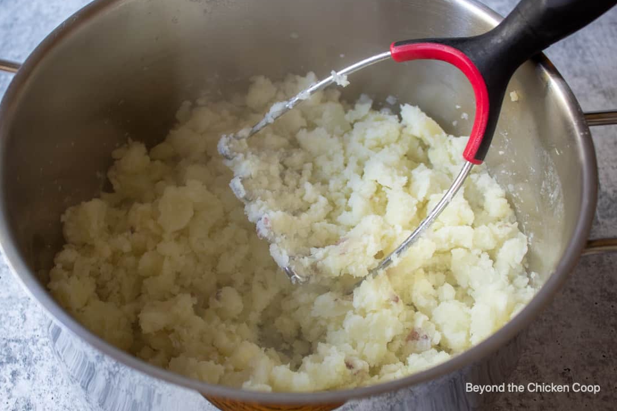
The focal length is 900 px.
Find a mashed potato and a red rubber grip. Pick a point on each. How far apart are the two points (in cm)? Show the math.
Mashed potato: at (314, 200), depth ≈ 42.9 cm
Red rubber grip: at (466, 70), depth ≈ 37.8 cm
Difference across the image ≈ 8.3 cm
Depth difference = 42.9 - 37.8 = 5.1 cm
Straight-line distance = √(difference across the image² + depth difference²) = √(8.3² + 5.1²) = 9.7 cm
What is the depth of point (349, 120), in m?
0.457
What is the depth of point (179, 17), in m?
0.429
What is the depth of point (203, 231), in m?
0.422
